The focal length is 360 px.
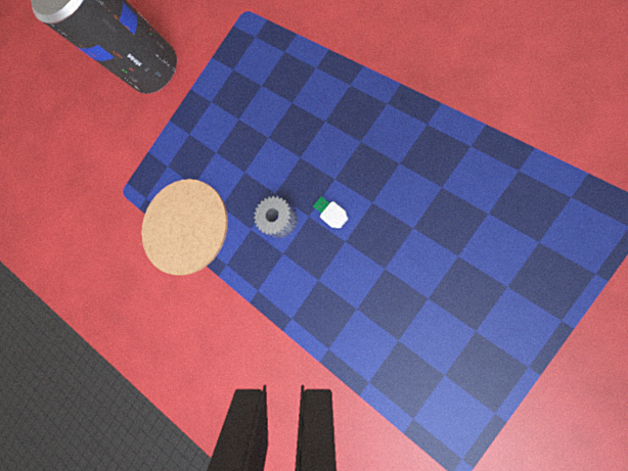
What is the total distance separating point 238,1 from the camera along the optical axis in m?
0.40

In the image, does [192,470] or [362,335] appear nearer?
[362,335]

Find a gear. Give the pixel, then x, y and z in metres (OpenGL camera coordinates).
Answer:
[270, 215], at (-0.040, 0.019, -0.334)

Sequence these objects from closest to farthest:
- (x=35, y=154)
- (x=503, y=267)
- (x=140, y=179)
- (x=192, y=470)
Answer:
1. (x=503, y=267)
2. (x=140, y=179)
3. (x=35, y=154)
4. (x=192, y=470)

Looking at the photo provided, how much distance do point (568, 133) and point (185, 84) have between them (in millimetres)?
378

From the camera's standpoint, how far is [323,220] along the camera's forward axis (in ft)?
1.08

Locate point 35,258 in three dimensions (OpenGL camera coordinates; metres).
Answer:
(-0.330, -0.028, -0.424)

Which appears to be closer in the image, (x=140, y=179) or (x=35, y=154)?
(x=140, y=179)

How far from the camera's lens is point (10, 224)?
445 millimetres

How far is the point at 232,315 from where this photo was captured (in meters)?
0.34

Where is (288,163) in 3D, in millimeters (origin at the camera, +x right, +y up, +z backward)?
(-25, 70, -350)

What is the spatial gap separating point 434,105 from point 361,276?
0.17 meters

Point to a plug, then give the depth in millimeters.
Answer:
(330,213), 322 millimeters

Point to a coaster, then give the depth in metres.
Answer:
(184, 227), 0.367 metres

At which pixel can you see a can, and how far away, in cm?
[108, 34], 32.9 cm

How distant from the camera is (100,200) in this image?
0.41 meters

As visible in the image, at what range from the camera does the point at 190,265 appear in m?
0.36

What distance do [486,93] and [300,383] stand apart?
0.30 m

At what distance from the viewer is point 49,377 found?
1171 millimetres

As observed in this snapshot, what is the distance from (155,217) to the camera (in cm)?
37.9

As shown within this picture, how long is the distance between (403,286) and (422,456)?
13.0 cm
